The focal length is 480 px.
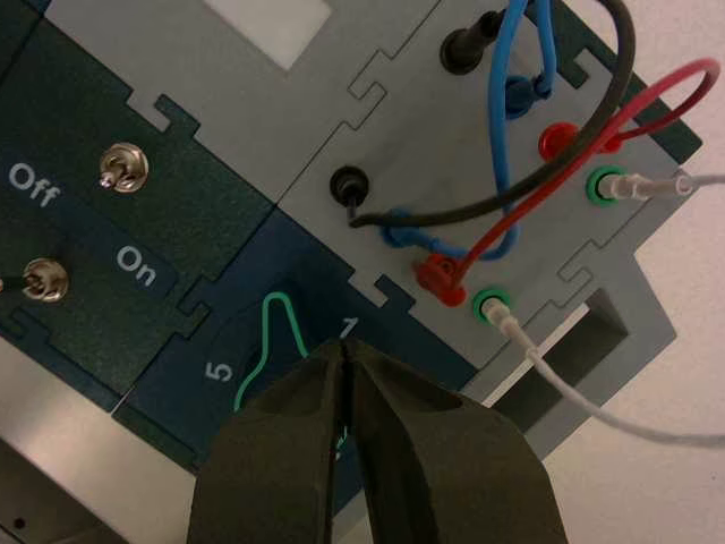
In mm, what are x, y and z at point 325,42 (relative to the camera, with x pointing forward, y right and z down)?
(158, -12, -76)

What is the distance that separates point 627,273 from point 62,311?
0.692 feet

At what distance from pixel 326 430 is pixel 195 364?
0.116 meters

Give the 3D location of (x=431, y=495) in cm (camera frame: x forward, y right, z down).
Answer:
(7.0, 1.0, 3.2)

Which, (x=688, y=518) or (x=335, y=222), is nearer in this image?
(x=335, y=222)

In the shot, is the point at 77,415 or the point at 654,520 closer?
the point at 77,415

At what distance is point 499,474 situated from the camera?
73 millimetres

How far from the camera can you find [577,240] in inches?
7.05

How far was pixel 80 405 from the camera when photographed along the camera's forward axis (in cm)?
27.5

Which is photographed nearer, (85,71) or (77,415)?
(85,71)

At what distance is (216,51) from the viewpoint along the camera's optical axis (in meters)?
0.156

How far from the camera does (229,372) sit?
183 millimetres

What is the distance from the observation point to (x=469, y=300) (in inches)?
7.19

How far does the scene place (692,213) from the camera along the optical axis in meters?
0.270

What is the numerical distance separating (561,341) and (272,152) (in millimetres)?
137

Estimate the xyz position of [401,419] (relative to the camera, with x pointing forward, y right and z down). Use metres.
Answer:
(0.084, 0.007, 0.026)

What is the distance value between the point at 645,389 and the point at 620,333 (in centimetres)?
12.9

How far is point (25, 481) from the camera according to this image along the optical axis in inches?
16.02

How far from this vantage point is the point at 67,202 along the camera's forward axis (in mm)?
164

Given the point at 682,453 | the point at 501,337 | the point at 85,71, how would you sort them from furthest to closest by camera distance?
the point at 682,453, the point at 501,337, the point at 85,71

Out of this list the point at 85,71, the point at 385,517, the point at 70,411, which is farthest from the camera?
the point at 70,411

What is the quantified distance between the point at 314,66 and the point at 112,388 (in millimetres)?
144

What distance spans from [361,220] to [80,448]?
0.243 m
